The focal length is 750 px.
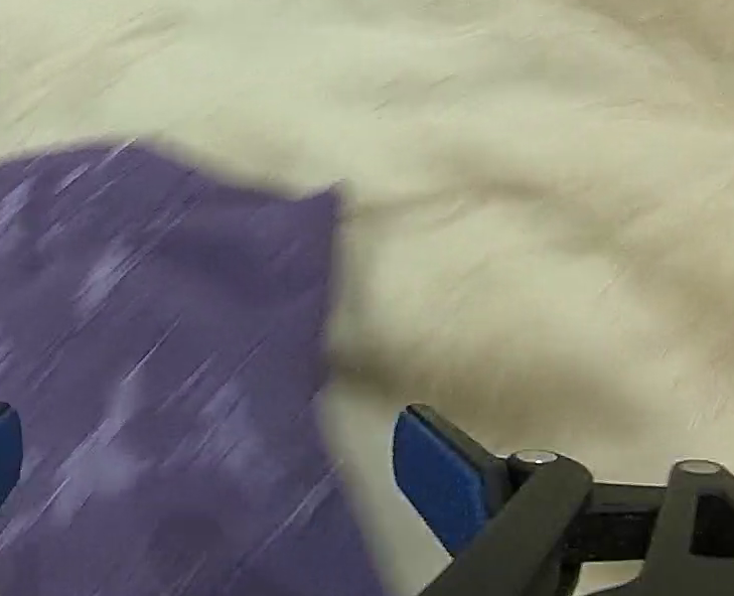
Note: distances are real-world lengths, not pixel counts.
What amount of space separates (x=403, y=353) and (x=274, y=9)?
0.436ft

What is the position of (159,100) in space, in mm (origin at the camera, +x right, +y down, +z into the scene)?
(-69, -67, 240)

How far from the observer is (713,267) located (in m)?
0.177

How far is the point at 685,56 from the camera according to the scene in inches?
7.78

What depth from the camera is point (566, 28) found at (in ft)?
0.693

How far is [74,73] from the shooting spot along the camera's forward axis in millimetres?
255

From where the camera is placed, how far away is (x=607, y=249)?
0.186 meters

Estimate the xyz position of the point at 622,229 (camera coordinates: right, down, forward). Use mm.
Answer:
(68, -17, 187)

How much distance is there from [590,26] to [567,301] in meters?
0.087

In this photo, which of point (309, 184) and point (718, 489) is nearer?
point (718, 489)

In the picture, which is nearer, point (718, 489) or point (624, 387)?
point (718, 489)

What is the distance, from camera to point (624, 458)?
0.167 meters

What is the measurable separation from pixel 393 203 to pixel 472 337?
45 mm

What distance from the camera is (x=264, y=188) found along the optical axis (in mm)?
215

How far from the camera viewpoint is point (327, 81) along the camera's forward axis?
227mm

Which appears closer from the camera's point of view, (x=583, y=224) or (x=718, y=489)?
(x=718, y=489)

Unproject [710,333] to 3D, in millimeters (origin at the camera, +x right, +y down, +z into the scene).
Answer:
(86, 10, 172)

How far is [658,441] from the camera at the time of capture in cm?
16.6

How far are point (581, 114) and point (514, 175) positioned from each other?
2.8 cm

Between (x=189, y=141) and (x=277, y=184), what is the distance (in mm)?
38
